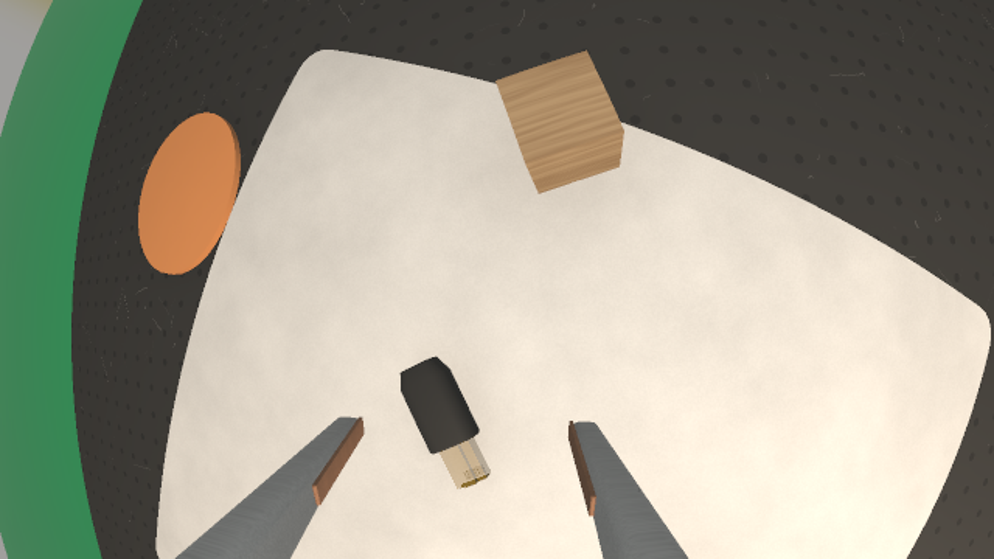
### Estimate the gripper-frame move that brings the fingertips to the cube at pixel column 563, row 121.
2.8 centimetres to the right, 8.6 centimetres up and 2.1 centimetres forward

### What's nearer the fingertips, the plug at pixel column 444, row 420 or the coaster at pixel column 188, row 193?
the plug

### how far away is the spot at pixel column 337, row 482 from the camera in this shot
16.1 centimetres

